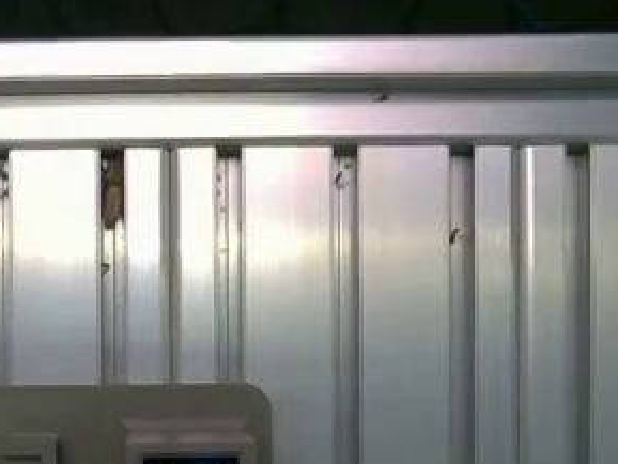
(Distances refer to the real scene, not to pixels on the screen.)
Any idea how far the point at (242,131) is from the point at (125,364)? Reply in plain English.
About 9.0 cm apart.
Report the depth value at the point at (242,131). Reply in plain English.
Roughly 30.0 cm from the viewpoint.
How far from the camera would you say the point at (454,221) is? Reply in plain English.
Its depth is about 31.2 cm.
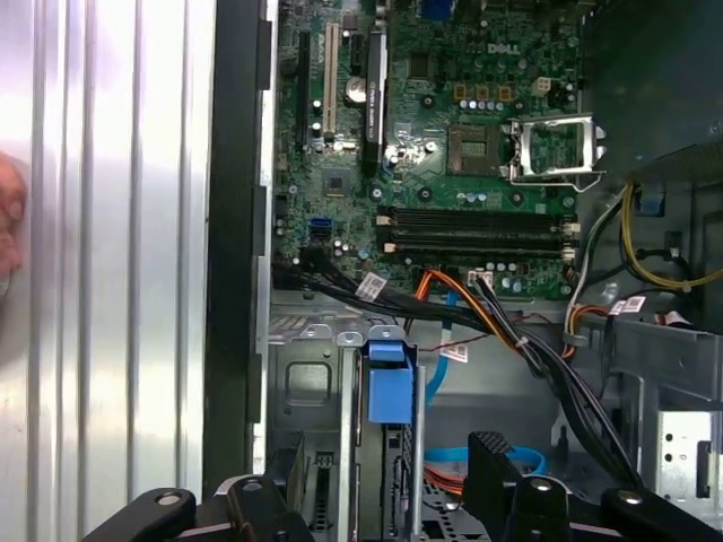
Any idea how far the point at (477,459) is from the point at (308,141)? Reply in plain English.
About 28.4 cm apart.
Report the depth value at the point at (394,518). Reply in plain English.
Roughly 22.4 cm from the viewpoint.
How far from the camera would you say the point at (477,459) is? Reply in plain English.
Its depth is about 13.4 cm.
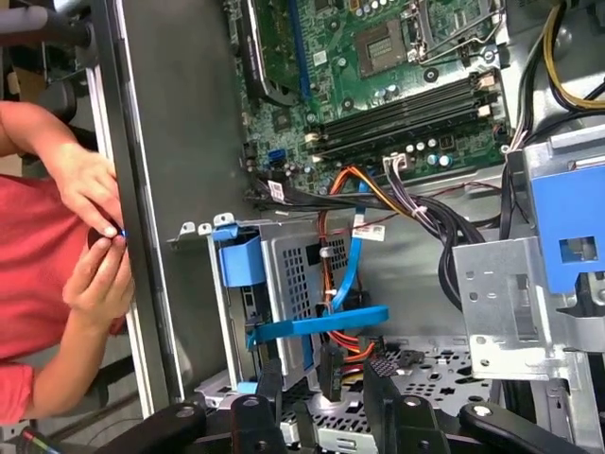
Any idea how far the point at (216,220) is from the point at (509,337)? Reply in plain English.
About 17.8 cm apart.
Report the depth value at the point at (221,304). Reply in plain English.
Roughly 25.4 cm from the viewpoint.
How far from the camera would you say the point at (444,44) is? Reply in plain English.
Its depth is about 29.8 cm.
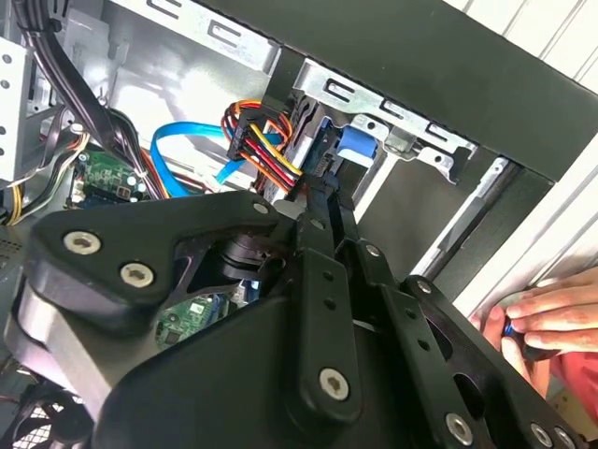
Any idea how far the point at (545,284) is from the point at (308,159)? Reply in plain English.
About 37.9 cm apart.
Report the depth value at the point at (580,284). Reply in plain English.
Roughly 38.3 cm from the viewpoint.
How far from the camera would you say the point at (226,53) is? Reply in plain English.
Its depth is about 13.6 cm.
